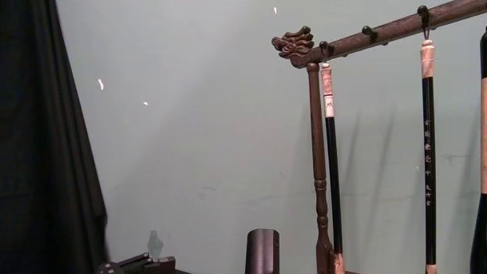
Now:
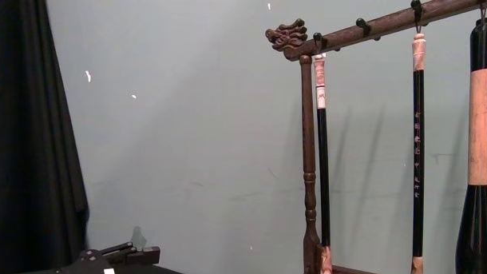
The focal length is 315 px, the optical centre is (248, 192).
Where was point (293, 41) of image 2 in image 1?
[299, 48]
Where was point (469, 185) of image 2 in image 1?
[482, 194]
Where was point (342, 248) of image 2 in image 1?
[356, 252]
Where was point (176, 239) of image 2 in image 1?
[192, 242]
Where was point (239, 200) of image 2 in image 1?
[252, 204]
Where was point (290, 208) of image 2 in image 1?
[302, 212]
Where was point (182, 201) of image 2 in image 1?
[196, 206]
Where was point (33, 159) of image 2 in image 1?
[52, 167]
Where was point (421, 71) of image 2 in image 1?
[430, 78]
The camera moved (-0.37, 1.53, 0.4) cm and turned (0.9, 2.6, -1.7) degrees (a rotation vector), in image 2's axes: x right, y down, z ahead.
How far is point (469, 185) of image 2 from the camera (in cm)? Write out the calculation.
Match in image 1: (482, 194)
Lens distortion: small
Without the rotation = (482, 194) rotated by (-0.9, -2.6, 1.7) degrees = (460, 205)
Shift in y = 205 - 185 = 20 px
Pixels from centre = 205 - 192 = 13 px
Depth = (focal length · move down - pixels from centre · move ahead) / shift = (315 · 1.53 - 13 · 0.4) / 20 = (481.95 - 5.2) / 20 = 476.75 / 20 = 23.8 cm
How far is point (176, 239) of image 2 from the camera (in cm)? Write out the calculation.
Match in image 1: (192, 242)
Lens distortion: small
Without the rotation = (192, 242) rotated by (-0.9, -2.6, 1.7) degrees = (175, 246)
Shift in y = 246 - 239 = 7 px, too small to triangulate
Estimated depth ≈ 63.8 cm
